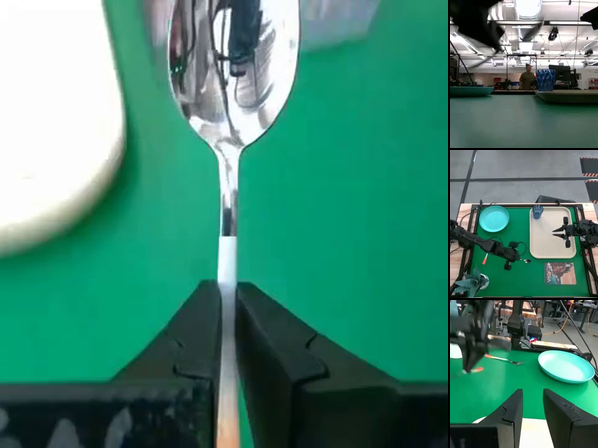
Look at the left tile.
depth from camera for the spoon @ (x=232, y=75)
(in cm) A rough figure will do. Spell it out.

Eleven centimetres

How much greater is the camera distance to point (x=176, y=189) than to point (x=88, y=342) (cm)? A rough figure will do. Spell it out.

Four centimetres

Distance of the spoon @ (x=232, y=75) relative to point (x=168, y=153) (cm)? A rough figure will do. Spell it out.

Fifteen centimetres

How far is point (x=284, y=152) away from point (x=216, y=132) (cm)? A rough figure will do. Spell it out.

Fifteen centimetres

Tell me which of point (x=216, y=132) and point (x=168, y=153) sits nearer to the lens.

Point (x=216, y=132)

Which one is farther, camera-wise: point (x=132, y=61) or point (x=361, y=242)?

Point (x=132, y=61)

